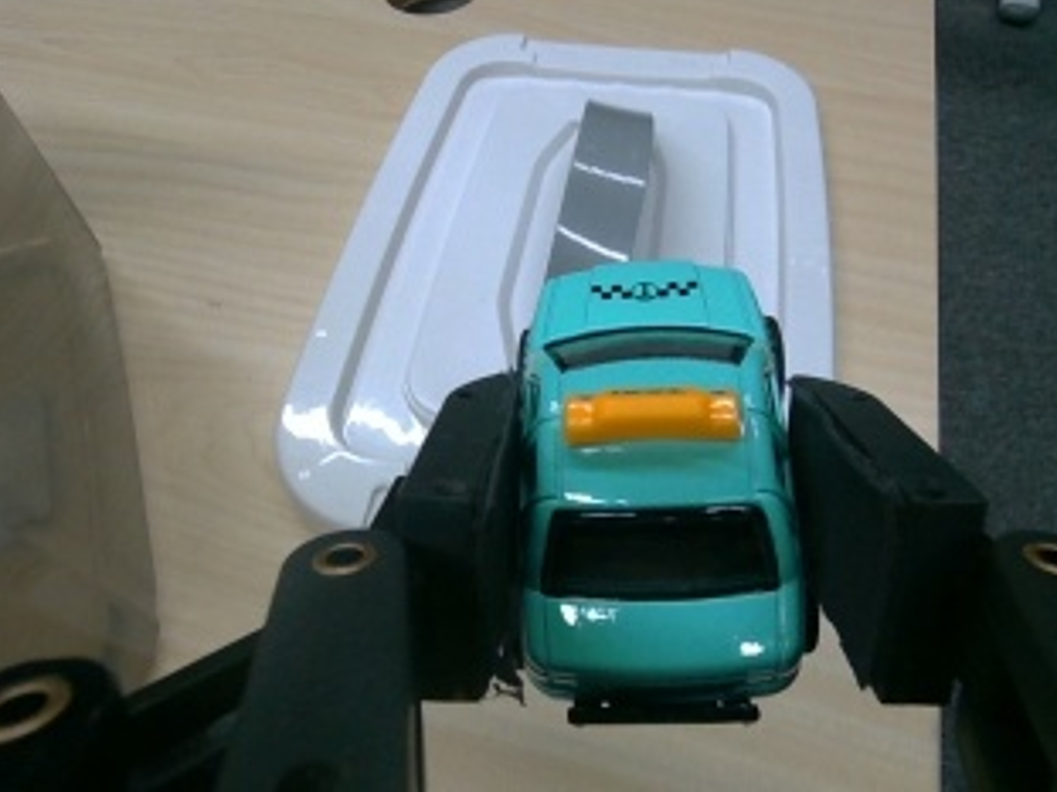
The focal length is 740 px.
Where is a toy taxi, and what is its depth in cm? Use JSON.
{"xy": [654, 436], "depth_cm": 8.8}
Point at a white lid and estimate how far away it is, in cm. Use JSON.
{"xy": [474, 270], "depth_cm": 26.0}
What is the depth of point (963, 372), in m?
0.987
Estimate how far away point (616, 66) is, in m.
0.323
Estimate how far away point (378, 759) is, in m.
0.047
